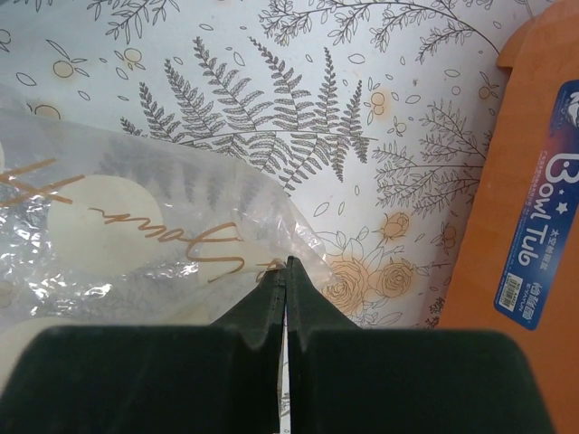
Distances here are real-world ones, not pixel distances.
Operator: how far away is the spot at x=37, y=294 from the spot at x=293, y=310
Robot: 17.1 cm
Operator: Give an estimate of the distance between the spot at x=387, y=41 and the spot at x=128, y=39.
Robot: 14.5 cm
Operator: Of the spot at x=128, y=39 and the spot at x=293, y=310, is the latter farther from the camera? Yes or no?
Robot: no
